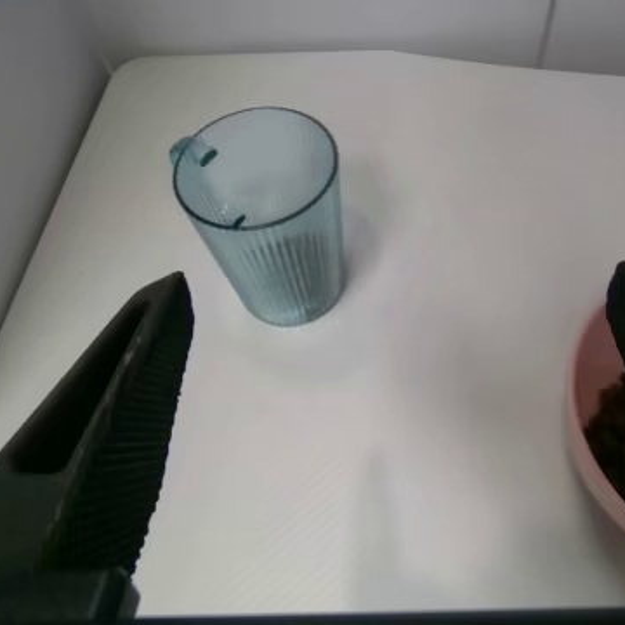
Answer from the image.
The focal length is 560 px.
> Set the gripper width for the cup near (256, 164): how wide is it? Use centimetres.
7.3
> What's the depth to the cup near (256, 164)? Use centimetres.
33.0
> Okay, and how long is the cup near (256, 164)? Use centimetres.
12.2
